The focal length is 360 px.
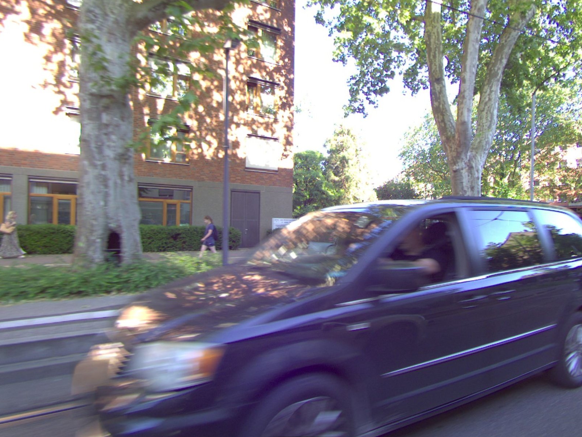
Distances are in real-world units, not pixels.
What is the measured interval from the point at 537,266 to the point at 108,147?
6605 mm

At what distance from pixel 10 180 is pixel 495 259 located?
17835 millimetres

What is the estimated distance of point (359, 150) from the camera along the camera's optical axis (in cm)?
4735

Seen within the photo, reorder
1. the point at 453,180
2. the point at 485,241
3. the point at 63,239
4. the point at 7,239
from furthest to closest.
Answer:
the point at 63,239 → the point at 7,239 → the point at 453,180 → the point at 485,241

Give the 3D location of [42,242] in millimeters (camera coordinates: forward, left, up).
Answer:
(13857, 9306, -853)

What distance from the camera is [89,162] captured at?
642 centimetres

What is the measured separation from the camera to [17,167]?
15.1 m

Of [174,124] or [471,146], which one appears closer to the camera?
[174,124]

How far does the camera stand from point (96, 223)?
6254 mm

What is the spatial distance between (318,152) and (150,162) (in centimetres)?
3332

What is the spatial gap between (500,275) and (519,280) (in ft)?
0.60

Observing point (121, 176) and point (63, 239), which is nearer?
point (121, 176)

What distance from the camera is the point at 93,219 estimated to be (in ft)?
20.7

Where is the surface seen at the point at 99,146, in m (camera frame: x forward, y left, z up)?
(6.47, 3.36, 1.22)

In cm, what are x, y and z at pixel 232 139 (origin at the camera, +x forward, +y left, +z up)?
(1958, 312, 410)

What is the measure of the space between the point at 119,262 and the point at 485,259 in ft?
19.1

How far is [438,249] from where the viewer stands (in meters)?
3.29

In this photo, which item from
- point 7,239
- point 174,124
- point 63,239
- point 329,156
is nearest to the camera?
point 174,124

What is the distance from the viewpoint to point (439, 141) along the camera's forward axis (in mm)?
11823

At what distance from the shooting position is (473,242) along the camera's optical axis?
3.11 m

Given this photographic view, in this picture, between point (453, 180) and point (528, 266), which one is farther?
point (453, 180)

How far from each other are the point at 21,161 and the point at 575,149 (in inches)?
2886

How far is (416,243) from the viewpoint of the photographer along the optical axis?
2.52 m
